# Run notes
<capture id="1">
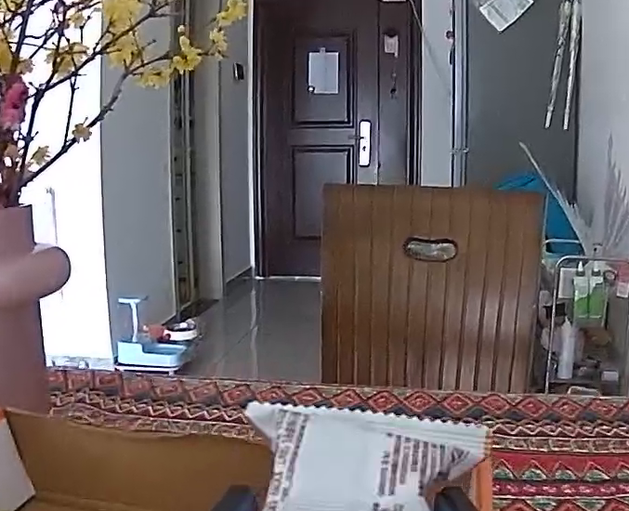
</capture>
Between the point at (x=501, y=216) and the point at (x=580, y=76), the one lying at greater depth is the point at (x=580, y=76).
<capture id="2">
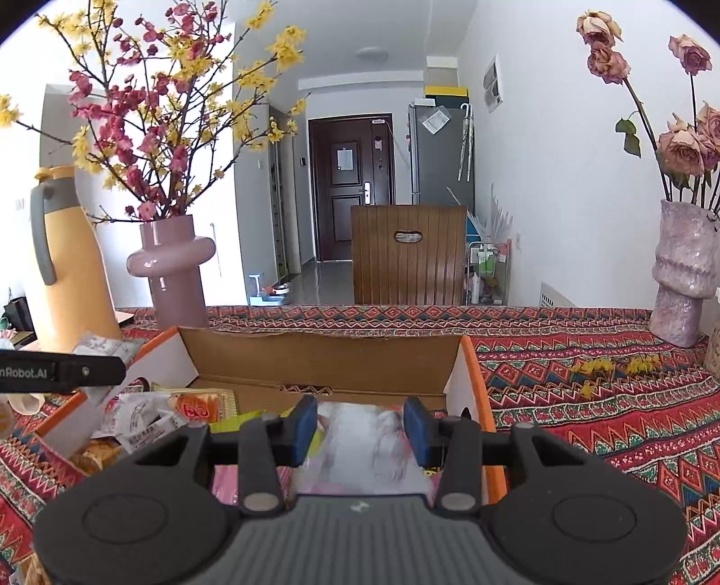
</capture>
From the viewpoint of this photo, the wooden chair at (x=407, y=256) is 1.1 meters away.
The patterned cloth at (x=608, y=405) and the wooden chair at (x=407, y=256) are 0.9 meters apart.
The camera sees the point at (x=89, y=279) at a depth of 0.3 meters.
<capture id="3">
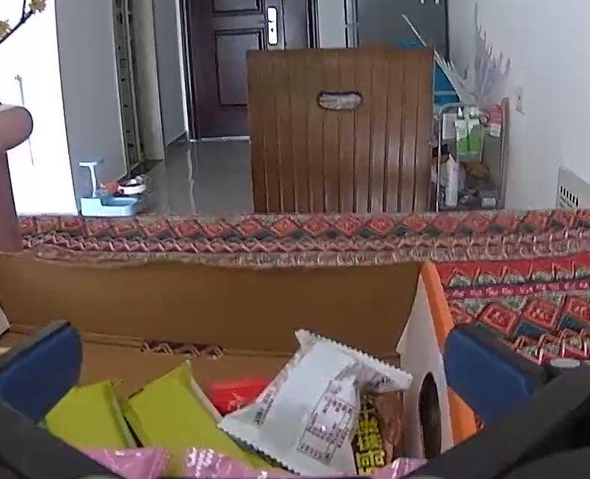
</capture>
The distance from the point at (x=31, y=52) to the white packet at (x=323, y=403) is 2.8 meters.
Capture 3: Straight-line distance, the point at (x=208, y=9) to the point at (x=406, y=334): 4.6 meters.
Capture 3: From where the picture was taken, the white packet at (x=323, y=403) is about 0.2 meters away.
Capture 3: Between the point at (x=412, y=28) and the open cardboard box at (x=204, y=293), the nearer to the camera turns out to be the open cardboard box at (x=204, y=293).
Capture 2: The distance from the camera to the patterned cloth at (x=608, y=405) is 0.3 meters.
